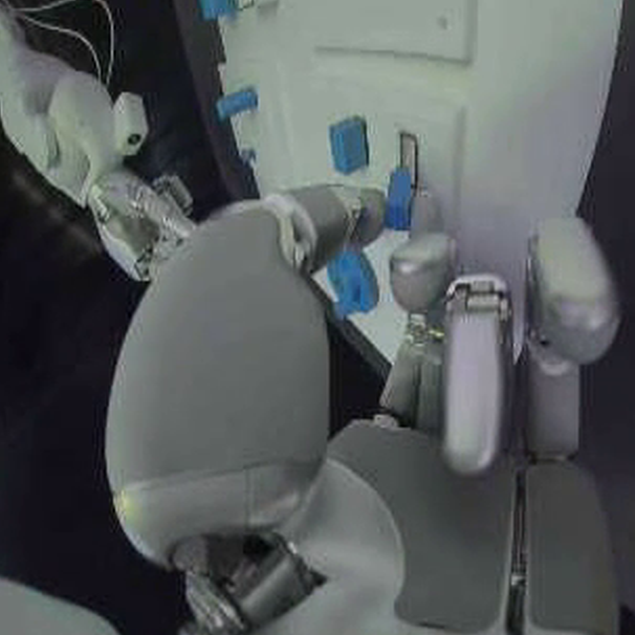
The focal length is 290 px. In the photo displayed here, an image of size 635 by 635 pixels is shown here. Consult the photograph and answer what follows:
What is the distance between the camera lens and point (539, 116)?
71mm

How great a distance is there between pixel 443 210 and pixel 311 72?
11.9 centimetres

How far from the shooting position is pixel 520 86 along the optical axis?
0.072 meters

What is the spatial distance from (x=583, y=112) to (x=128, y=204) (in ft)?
1.206

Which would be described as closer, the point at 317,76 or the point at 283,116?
the point at 317,76

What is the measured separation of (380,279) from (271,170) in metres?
0.163

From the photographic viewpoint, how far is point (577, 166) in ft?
0.224

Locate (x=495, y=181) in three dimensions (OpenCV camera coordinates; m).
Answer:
(0.076, -0.046, 0.101)

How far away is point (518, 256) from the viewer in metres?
0.109

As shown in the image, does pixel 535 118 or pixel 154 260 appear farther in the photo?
pixel 154 260

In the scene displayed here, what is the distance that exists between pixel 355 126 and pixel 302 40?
73mm

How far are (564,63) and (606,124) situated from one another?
0.074 feet

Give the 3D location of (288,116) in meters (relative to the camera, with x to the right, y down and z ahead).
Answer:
(-0.029, -0.134, 0.217)

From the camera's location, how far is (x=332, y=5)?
0.117 m

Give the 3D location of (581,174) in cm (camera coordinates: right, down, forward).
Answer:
(9.4, -3.8, 6.8)

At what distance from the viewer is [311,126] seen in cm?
19.7

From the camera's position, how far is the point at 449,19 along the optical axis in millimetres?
76

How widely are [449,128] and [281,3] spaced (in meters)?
0.149

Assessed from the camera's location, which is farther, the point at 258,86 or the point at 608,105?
the point at 258,86

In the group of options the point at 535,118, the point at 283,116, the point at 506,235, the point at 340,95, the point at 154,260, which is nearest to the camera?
the point at 535,118

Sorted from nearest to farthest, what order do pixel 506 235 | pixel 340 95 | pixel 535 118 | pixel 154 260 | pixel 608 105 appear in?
1. pixel 608 105
2. pixel 535 118
3. pixel 506 235
4. pixel 340 95
5. pixel 154 260

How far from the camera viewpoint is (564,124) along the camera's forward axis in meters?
0.065

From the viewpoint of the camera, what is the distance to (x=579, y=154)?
0.215 feet
